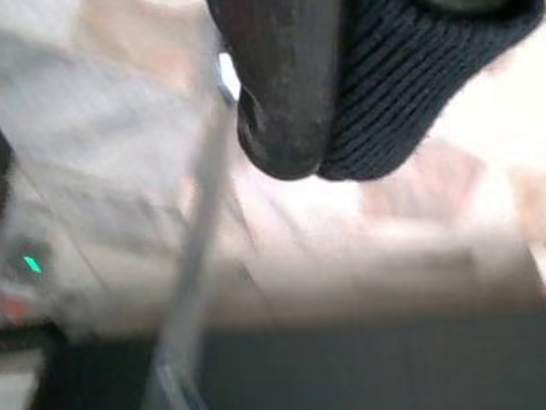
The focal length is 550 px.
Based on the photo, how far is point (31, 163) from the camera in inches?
48.93

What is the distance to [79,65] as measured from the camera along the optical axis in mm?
1098

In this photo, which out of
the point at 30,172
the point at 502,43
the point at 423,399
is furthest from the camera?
the point at 30,172

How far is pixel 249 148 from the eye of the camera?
0.286 feet

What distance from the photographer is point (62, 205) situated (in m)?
1.163

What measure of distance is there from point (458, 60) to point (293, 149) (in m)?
0.027

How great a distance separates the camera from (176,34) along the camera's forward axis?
1024mm

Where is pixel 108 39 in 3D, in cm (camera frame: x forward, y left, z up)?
(104.2, 30.6, 31.0)

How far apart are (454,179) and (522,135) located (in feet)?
0.501

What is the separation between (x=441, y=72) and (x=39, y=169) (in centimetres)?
128.0

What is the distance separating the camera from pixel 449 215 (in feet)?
3.472

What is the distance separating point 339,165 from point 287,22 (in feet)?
0.088

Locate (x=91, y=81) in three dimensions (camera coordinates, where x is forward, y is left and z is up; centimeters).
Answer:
(112.8, 36.5, 24.9)

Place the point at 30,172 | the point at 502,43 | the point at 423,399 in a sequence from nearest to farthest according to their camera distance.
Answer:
the point at 502,43
the point at 423,399
the point at 30,172

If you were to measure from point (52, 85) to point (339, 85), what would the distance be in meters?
1.189

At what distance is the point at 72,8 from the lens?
0.992 metres

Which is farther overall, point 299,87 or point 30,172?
point 30,172

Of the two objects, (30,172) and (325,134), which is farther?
(30,172)

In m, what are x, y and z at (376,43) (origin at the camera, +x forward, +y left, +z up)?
(0.062, -0.012, 0.019)

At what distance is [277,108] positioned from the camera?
7.2 centimetres

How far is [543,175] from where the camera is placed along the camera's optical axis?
41.78 inches

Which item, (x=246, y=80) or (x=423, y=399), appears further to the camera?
(x=423, y=399)

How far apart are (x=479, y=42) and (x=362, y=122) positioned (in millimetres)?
18
